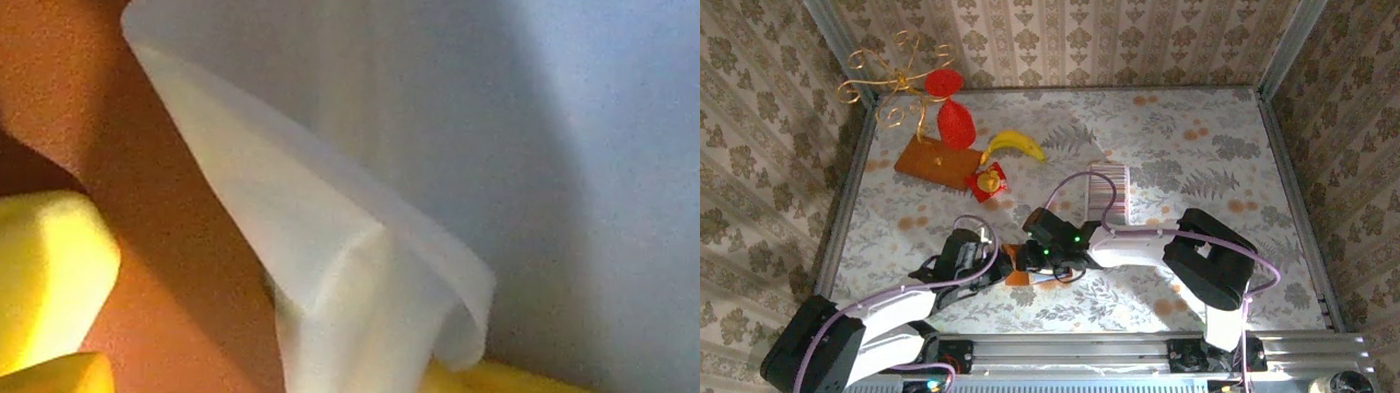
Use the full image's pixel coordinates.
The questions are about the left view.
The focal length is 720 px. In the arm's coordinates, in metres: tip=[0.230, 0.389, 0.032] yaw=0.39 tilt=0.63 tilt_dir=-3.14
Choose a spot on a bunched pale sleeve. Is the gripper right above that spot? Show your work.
Bunched pale sleeve: at (363, 336)
Where the gripper would land: (291, 355)
Error right in the image ≈ 0.012 m
Error up in the image ≈ 0.007 m
Image right, in the arm's axes = (cos(yaw), sin(yaw)) = (cos(0.39), sin(0.39)) = (0.925, 0.380)
Image up, in the arm's axes = (-sin(yaw), cos(yaw)) = (-0.380, 0.925)
Move = error right · image right + error up · image up = 0.012 · (0.925, 0.380) + 0.007 · (-0.380, 0.925) = (0.008, 0.011) m
New position = tip + move = (0.230, 0.389) + (0.008, 0.011) = (0.238, 0.400) m
Length of the move = √(0.008² + 0.011²) = 0.014 m
Lined up (within 0.02 m)? 0.014 < 0.02, so yes
